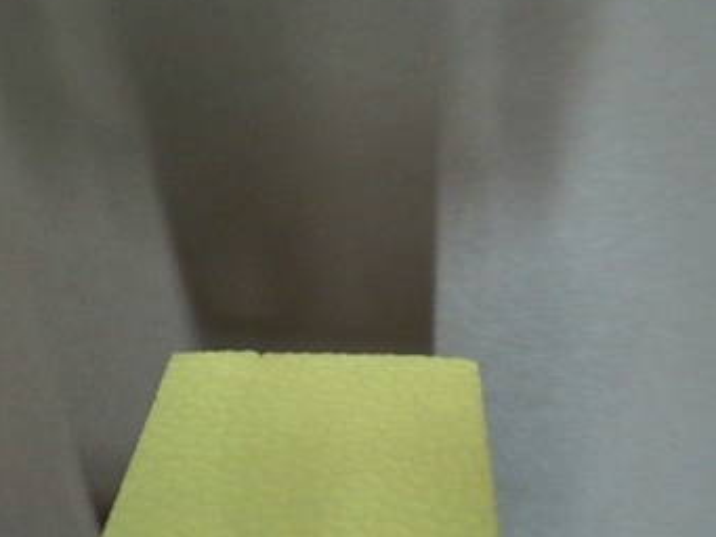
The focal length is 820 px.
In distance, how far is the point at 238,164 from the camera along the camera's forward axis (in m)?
0.198

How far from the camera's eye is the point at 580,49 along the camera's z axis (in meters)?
0.179

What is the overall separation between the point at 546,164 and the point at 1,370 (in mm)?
160

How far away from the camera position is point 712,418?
21.4 centimetres

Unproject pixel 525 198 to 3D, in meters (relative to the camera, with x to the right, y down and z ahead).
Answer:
(0.040, -0.017, 0.194)

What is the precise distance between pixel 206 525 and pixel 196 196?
100 mm

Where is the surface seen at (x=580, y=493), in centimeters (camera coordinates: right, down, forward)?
(6.3, 6.4, 22.9)

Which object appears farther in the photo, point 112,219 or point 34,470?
point 34,470

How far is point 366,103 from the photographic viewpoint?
0.188 m

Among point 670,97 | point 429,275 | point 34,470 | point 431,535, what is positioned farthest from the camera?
point 34,470

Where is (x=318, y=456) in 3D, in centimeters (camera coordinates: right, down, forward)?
(-0.7, 3.1, 13.5)

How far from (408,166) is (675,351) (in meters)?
0.084

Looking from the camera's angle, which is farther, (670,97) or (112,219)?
(112,219)

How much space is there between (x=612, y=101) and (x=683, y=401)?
0.276ft

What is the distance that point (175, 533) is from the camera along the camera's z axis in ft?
0.393

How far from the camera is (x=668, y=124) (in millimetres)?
184

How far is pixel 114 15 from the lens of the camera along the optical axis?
0.609 ft

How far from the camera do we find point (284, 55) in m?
0.186

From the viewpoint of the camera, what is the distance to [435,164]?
193mm

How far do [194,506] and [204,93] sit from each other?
10.3 centimetres

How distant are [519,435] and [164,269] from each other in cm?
10.5

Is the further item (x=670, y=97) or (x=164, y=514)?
(x=670, y=97)

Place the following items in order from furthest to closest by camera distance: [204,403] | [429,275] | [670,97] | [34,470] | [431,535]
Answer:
[34,470], [429,275], [670,97], [204,403], [431,535]
